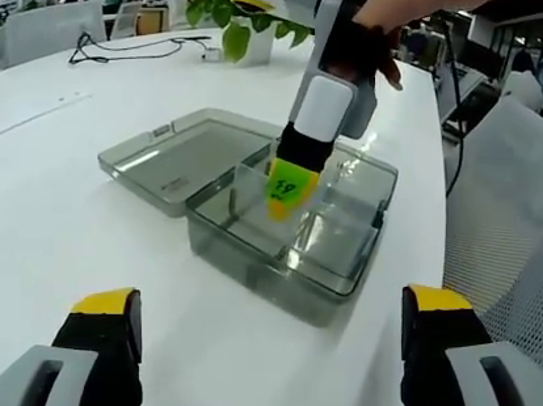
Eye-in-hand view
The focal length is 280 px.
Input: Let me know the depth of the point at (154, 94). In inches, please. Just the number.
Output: 16.3
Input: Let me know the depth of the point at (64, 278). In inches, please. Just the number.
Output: 6.0
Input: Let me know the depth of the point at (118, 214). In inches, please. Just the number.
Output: 8.2
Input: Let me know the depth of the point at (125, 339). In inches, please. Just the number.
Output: 2.7
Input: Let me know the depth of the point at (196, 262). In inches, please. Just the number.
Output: 7.5
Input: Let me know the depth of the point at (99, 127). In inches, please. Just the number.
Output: 12.2
